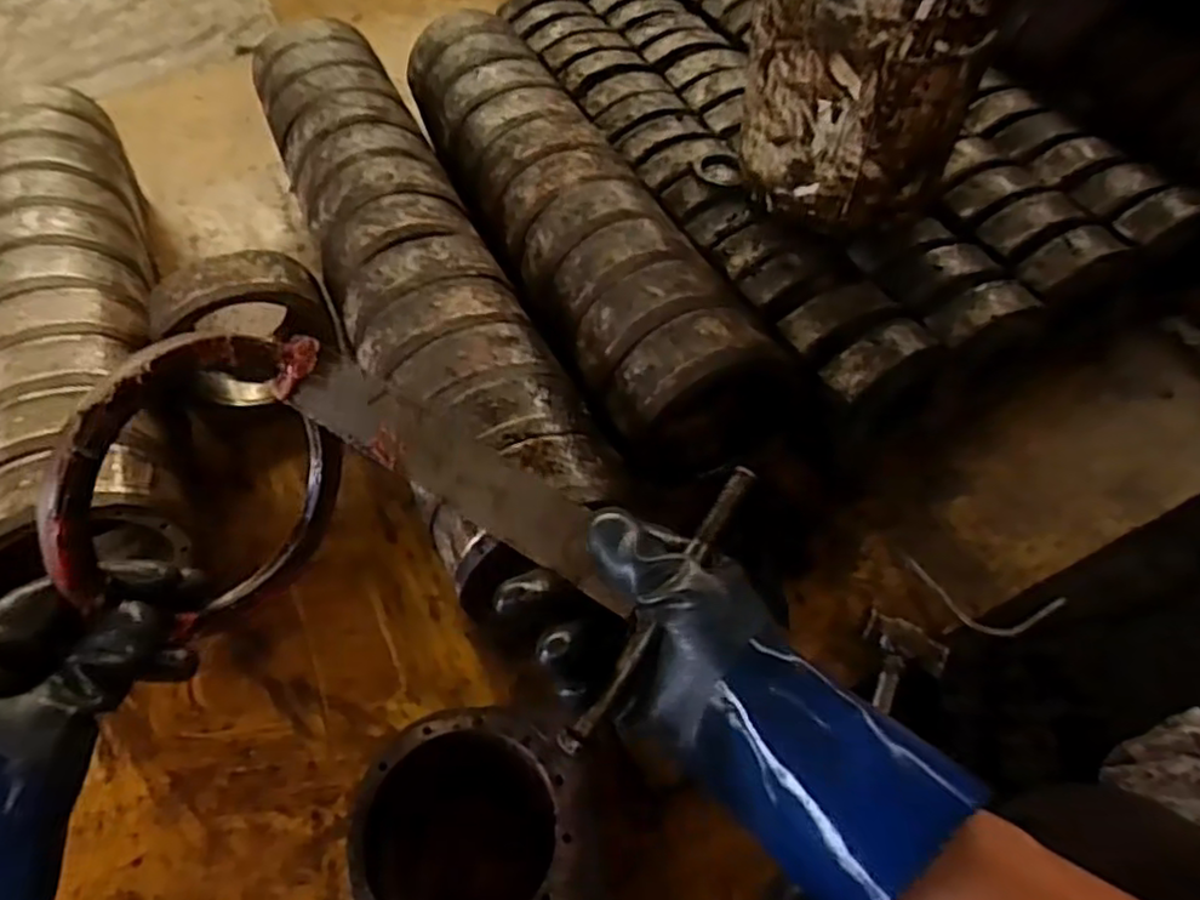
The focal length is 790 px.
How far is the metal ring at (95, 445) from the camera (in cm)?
39.3
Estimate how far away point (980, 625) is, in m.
0.978
